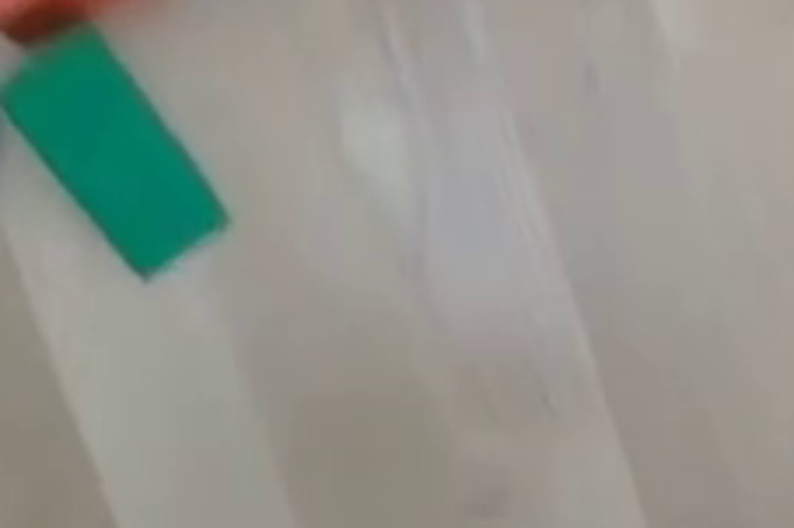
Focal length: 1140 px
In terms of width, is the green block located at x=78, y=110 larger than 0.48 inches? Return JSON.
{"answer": true}
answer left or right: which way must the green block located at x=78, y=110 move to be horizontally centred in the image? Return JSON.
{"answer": "right"}
